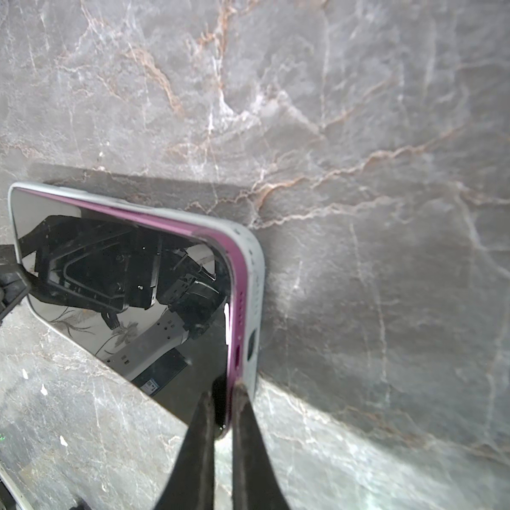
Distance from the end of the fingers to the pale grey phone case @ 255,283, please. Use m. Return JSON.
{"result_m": 0.041}

